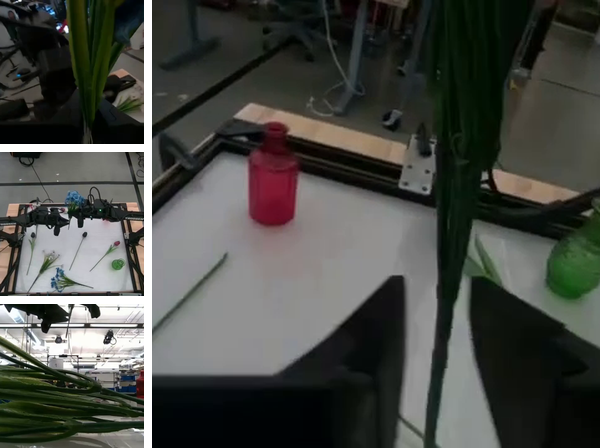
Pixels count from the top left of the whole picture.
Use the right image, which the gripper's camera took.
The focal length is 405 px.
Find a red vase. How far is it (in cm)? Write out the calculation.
Position in the image: (273, 181)
Opposite edges: (273, 122), (273, 226)
Size in the image = 226 - 122 = 104 px
Physical size ~ 13.0 cm
Distance = focal length * physical size / size in the image = 405 * 13.0 / 104 = 50.6 cm
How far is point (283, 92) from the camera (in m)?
2.82
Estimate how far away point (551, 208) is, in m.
0.63
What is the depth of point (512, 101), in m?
3.59
